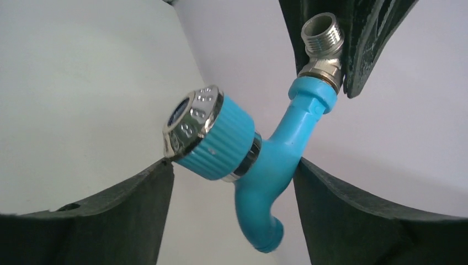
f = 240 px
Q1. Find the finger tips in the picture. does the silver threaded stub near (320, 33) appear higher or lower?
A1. Higher.

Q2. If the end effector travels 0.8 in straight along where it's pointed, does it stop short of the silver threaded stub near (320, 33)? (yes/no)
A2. Yes.

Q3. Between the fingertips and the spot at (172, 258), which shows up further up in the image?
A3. The fingertips.

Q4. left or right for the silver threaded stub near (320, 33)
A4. Right.

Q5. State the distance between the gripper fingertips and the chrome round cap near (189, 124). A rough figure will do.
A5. 2 in.

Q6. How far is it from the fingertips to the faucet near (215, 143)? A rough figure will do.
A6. 2 in.

